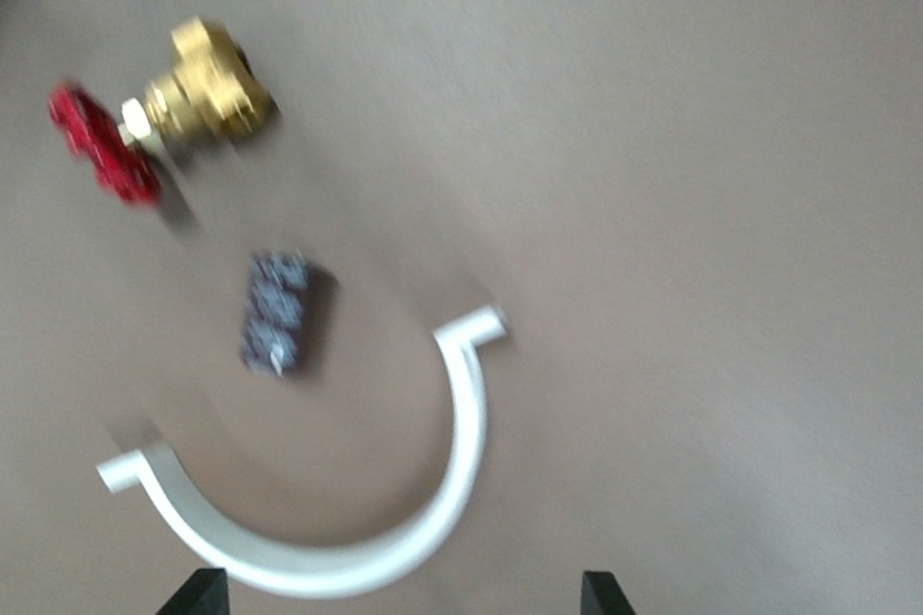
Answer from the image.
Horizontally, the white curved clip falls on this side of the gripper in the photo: left
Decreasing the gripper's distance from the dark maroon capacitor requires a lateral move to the left.
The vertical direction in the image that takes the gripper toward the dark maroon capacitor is up.
